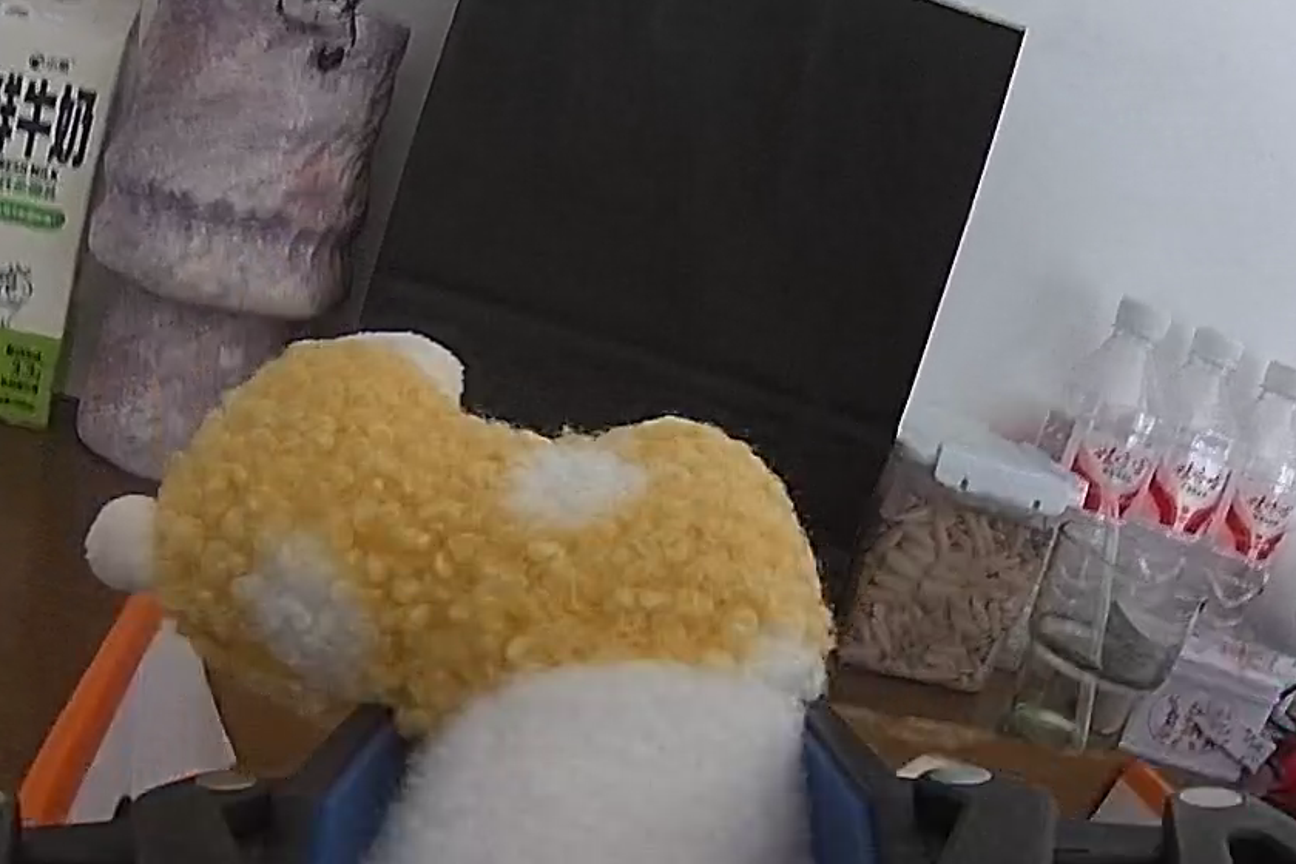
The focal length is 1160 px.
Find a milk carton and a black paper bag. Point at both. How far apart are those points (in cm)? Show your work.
Milk carton: at (62, 33), depth ~ 48.3 cm
Black paper bag: at (696, 159), depth ~ 50.1 cm
Difference in the image plane ~ 30.7 cm
Depth difference = 50.1 - 48.3 = 1.8 cm
Distance = sqrt(difference in the image plane**2 + depth difference**2) = sqrt(30.7**2 + 1.8**2) = 30.8 cm
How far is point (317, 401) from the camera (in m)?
0.154
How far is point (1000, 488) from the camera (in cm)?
54.0
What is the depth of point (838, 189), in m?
0.502
